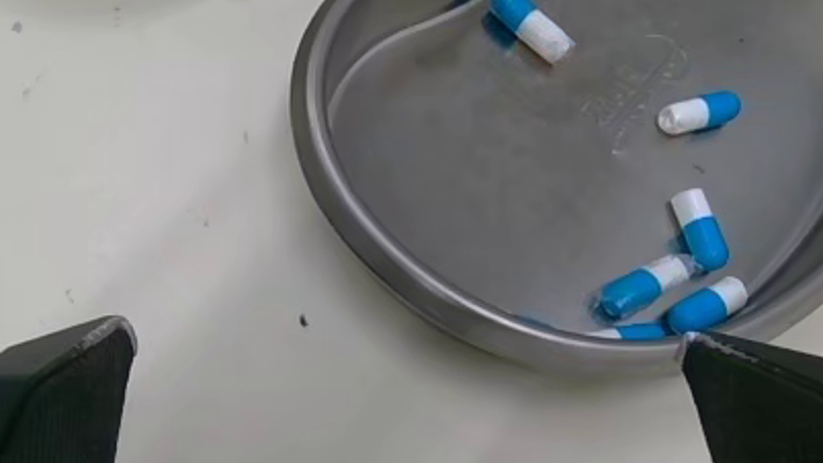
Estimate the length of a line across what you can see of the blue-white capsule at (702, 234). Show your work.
Physical size ≈ 1.9 cm
Endpoints: (684, 191), (717, 269)
Size in pixels = √((717 - 684)² + (269 - 191)²) = 85 px
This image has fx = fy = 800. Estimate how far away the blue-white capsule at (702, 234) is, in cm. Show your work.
Depth = focal length × physical size / size in pixels = 800 × 1.9 / 85 = 17.9 cm
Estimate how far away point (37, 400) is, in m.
0.073
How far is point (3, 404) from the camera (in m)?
0.071
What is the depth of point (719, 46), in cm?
19.5
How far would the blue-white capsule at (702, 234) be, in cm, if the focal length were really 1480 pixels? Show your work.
Depth = focal length × physical size / size in pixels = 1480 × 1.9 / 85 = 33.1 cm
